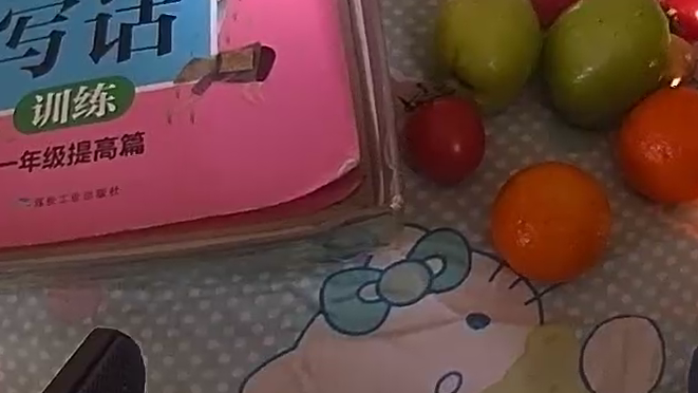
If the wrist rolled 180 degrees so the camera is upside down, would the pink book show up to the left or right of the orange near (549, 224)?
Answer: right
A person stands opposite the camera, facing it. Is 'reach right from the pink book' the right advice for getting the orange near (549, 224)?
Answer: no
